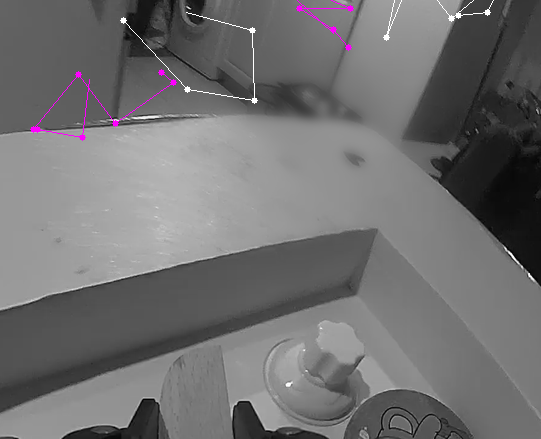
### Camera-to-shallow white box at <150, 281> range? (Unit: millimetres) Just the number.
203

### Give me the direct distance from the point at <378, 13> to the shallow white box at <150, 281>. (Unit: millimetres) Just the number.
1769

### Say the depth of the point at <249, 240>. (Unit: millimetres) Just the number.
328

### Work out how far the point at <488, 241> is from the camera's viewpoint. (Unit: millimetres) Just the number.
466

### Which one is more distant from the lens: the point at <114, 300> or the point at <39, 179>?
point at <39, 179>

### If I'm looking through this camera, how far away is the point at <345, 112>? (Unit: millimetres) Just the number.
1779

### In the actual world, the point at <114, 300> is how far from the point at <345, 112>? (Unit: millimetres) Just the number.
1695

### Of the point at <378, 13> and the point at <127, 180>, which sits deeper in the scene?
point at <378, 13>

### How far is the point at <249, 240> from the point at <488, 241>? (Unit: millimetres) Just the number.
294

